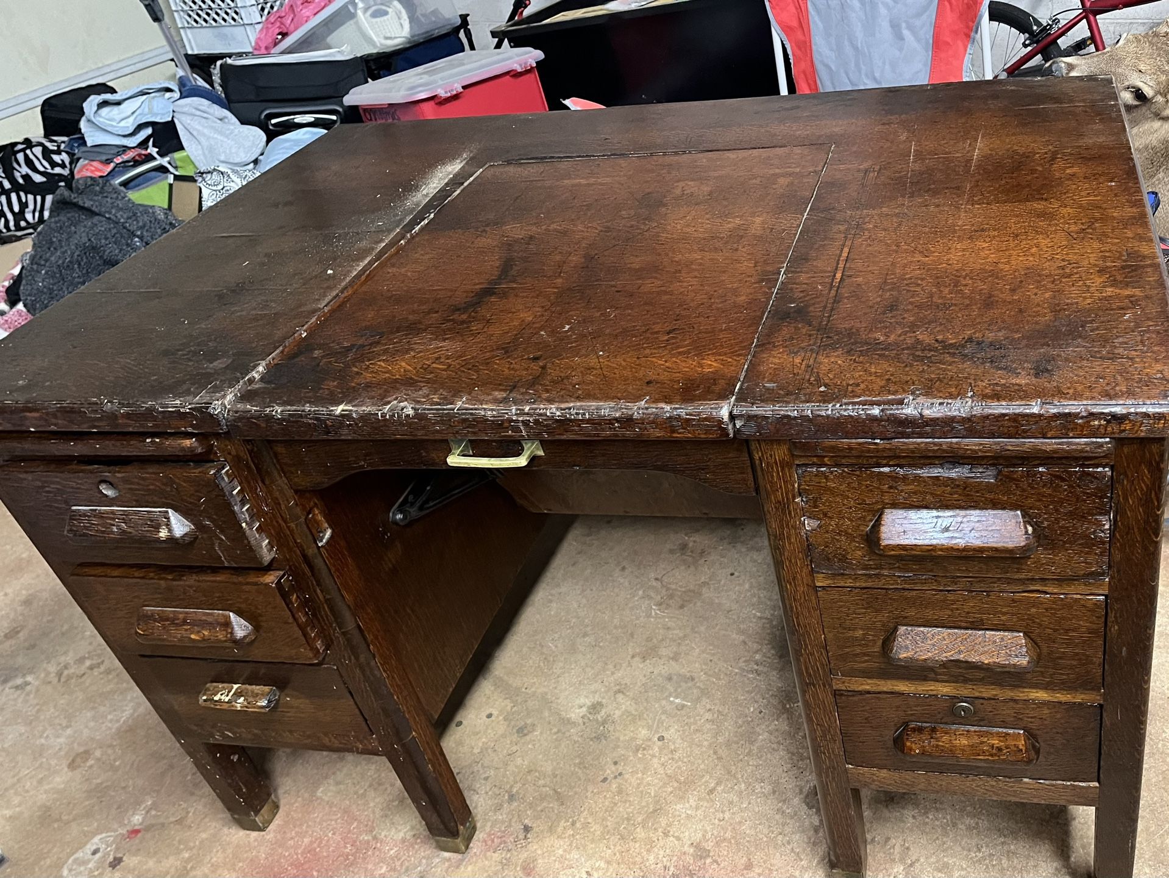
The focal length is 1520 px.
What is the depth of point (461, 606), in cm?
309.5
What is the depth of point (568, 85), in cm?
460.0
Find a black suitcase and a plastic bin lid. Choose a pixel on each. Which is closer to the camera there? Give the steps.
Black suitcase: pixel (291, 92), depth ≈ 479.1 cm
Plastic bin lid: pixel (443, 77), depth ≈ 408.3 cm
Depths: 408.3 < 479.1
Answer: plastic bin lid
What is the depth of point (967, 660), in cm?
252.1
